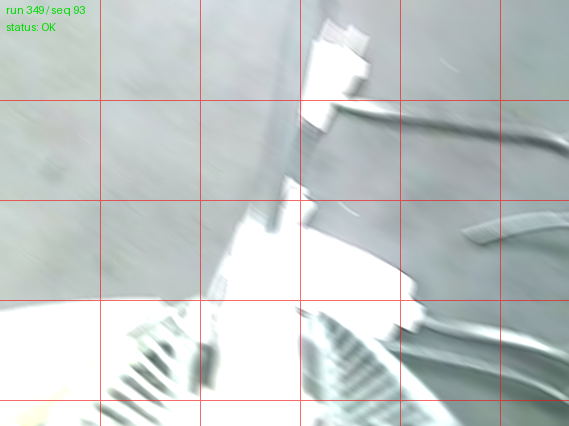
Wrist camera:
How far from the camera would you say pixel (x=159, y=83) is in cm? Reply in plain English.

Maybe 32.5 centimetres.

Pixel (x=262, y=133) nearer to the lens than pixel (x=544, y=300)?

nope

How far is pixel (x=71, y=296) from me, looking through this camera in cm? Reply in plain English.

Approximately 28.8 centimetres.

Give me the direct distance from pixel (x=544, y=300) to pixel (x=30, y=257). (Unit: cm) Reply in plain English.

roughly 23.7 centimetres

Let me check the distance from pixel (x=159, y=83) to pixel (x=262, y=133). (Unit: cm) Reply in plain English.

Around 6.5 centimetres.

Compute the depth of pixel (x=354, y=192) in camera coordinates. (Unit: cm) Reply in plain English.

Depth: 28.1 centimetres.

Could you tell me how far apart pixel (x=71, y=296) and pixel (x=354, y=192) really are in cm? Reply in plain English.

~14.0 centimetres

